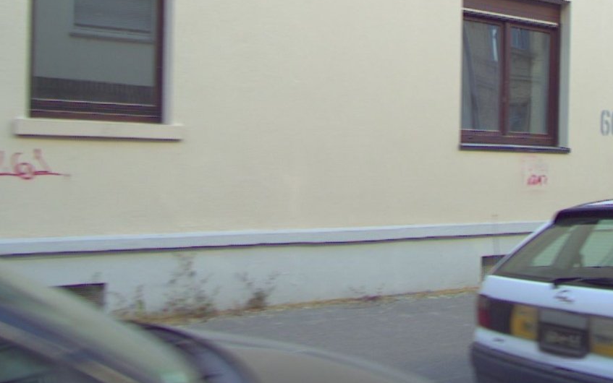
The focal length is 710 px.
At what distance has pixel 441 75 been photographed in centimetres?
725

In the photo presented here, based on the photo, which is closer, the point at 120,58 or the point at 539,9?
the point at 539,9

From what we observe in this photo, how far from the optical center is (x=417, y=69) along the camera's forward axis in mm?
7114

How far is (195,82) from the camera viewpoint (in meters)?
5.91

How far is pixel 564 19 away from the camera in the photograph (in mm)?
8212

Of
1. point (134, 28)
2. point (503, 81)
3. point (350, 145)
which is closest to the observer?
point (350, 145)

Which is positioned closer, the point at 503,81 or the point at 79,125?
the point at 79,125

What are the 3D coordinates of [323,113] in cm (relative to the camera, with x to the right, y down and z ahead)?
(16, -70, 655)

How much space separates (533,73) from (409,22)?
236cm

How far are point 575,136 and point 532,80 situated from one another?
84 cm

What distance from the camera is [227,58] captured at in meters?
6.07

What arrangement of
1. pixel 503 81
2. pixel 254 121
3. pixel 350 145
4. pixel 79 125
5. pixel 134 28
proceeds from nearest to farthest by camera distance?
pixel 79 125 < pixel 254 121 < pixel 350 145 < pixel 503 81 < pixel 134 28

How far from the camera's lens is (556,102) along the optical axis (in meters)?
8.28

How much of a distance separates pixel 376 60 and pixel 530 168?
2.37 metres

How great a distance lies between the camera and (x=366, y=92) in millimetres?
6785

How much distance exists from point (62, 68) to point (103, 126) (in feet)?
18.6

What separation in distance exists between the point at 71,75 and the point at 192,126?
16.6 feet

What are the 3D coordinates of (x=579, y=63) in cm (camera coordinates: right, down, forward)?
(321, -145, 833)

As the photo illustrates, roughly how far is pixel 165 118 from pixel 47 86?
6.70 meters

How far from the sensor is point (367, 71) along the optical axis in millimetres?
6786

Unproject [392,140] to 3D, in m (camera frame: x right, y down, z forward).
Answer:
(0.85, -0.48, 6.99)

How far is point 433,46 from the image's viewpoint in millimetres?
7167

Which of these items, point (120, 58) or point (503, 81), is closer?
point (503, 81)
